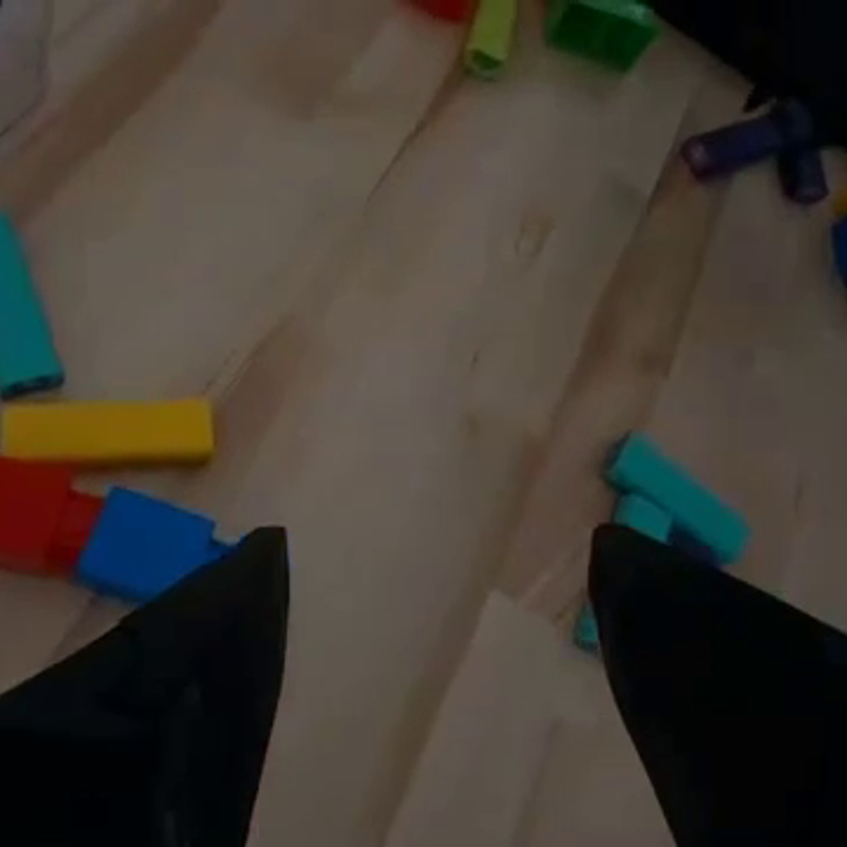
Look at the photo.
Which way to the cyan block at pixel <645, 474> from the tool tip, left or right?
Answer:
right
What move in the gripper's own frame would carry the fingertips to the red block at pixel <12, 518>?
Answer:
131 millimeters to the left / 57 millimeters down / 128 millimeters forward
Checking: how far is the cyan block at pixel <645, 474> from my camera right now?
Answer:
363 millimeters
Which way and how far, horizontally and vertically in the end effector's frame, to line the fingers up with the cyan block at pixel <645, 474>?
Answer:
117 millimeters to the right / 88 millimeters down
